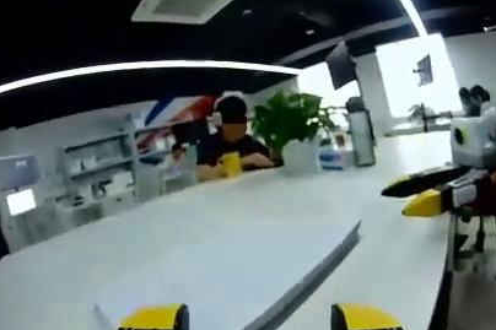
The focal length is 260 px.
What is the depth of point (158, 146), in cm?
525.4
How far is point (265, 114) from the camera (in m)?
0.905
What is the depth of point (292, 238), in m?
0.320
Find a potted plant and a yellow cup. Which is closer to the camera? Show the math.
Potted plant: at (291, 118), depth ≈ 87.7 cm
Yellow cup: at (232, 162), depth ≈ 132.1 cm
Compare the depths: 87.7 < 132.1
Answer: potted plant
